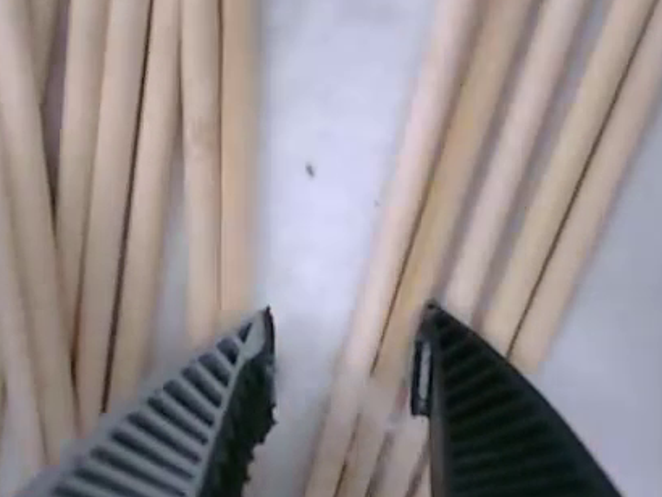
What is the distance between the camera and pixel x=67, y=481?
(A) 9.1 cm
(B) 4.5 cm
(A)
Give me the range from the camera to the loose wooden chopsticks at x=133, y=142.
(A) 18.9 cm
(B) 7.9 cm
(C) 12.2 cm
(D) 29.4 cm
(C)
How far into the scene is pixel x=181, y=229, counting from the camera?
(A) 18.6 cm
(B) 9.0 cm
(C) 13.0 cm
(D) 6.3 cm
(C)
